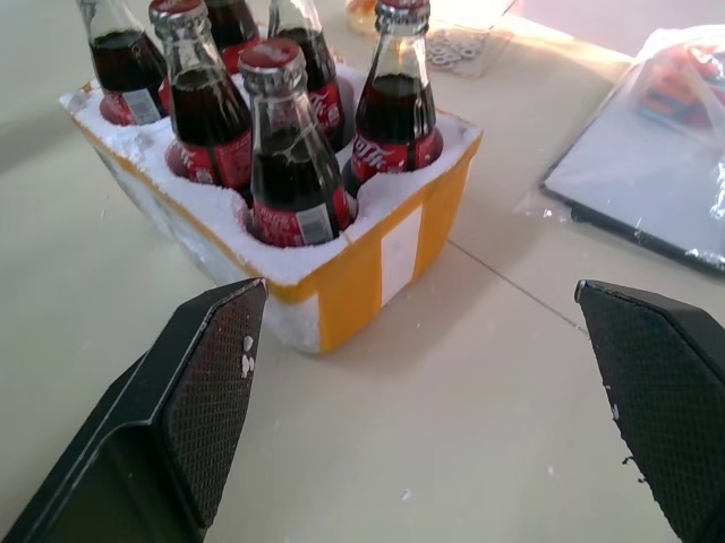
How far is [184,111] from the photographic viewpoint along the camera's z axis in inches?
9.74

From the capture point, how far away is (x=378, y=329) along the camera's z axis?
0.317 meters

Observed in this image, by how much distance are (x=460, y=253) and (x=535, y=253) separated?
0.062 meters

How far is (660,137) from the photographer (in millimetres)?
438

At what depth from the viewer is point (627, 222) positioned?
37.1 cm

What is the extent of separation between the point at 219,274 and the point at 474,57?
425 millimetres

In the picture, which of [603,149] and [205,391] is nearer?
[205,391]

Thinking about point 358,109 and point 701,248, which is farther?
point 701,248

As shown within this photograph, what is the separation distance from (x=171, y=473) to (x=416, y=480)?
227 mm

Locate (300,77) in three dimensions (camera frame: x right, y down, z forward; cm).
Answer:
(-2.5, -8.3, 19.4)

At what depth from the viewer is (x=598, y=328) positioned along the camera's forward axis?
93mm

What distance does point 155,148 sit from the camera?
28.3cm

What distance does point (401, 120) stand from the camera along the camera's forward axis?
0.251 meters

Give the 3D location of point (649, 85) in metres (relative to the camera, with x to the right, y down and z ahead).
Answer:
(0.300, -0.188, 0.452)

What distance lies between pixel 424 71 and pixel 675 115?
347mm

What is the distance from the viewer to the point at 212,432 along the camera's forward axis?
7.0 cm

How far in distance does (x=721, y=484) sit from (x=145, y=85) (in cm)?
33.6

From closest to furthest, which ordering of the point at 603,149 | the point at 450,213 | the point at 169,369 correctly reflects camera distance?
1. the point at 169,369
2. the point at 450,213
3. the point at 603,149

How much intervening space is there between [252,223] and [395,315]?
127mm

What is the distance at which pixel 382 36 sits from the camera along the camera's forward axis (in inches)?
9.04

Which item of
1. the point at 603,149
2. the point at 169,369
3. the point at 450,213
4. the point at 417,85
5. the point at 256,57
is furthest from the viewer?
the point at 603,149

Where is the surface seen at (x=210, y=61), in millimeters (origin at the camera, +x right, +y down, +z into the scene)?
(-79, -112, 239)

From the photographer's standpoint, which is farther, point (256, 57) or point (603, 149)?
point (603, 149)
